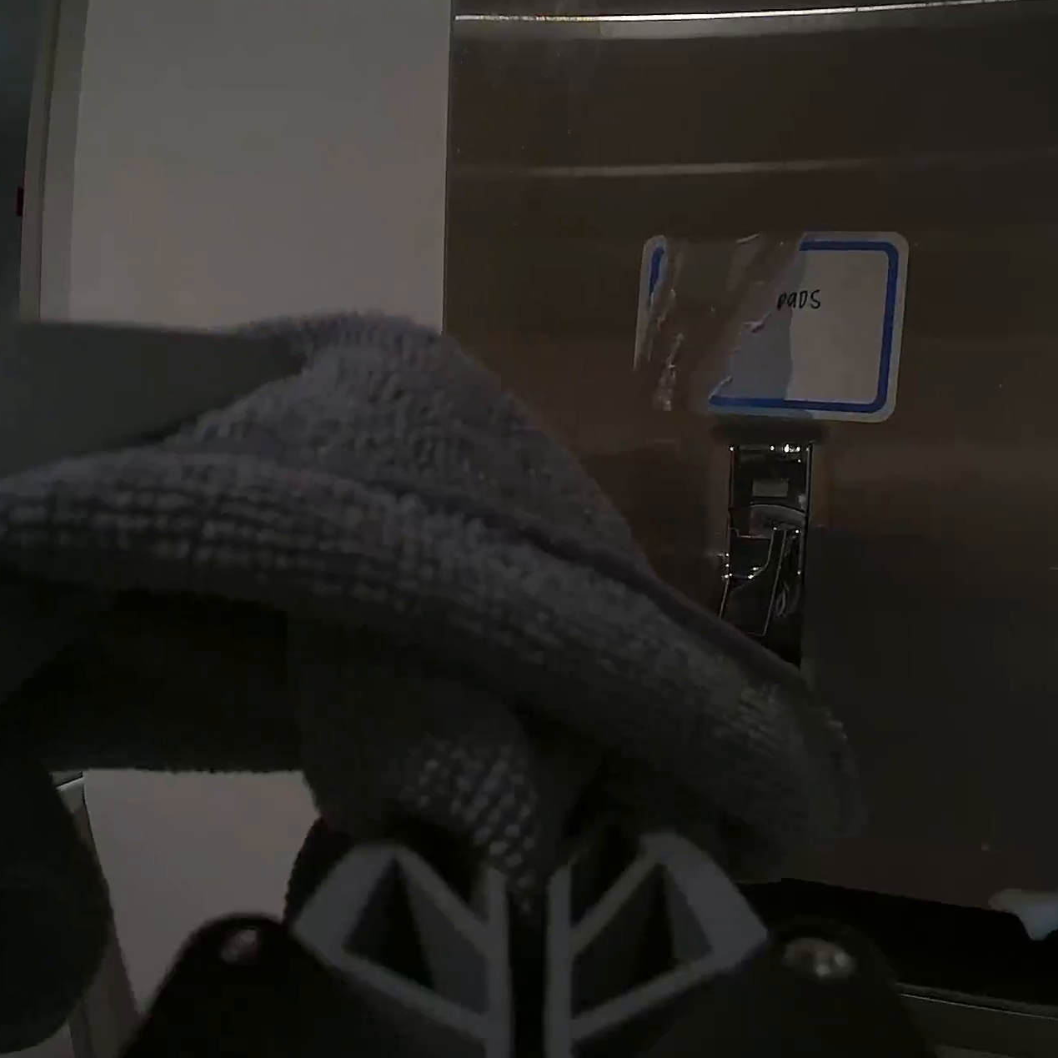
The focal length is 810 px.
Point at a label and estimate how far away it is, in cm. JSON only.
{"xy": [819, 343], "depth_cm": 25.2}
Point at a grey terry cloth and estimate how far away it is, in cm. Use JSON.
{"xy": [359, 579], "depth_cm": 9.0}
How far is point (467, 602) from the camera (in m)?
0.09
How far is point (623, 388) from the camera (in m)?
0.28
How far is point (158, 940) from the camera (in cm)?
48.8
